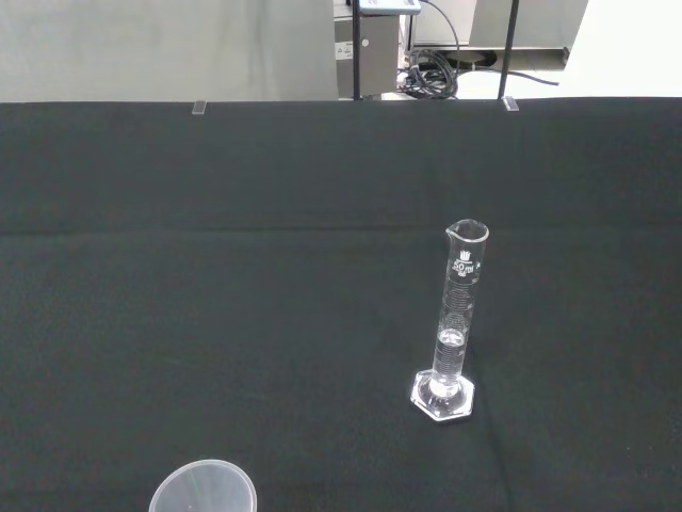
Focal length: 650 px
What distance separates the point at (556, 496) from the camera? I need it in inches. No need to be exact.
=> About 21 inches.
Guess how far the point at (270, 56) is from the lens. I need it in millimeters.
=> The camera is 1741 millimeters from the point at (270, 56).
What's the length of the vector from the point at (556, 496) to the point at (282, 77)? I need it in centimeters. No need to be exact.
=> Around 147 centimeters, point to point.
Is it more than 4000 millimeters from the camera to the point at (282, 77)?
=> Nope
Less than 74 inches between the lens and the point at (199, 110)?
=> Yep
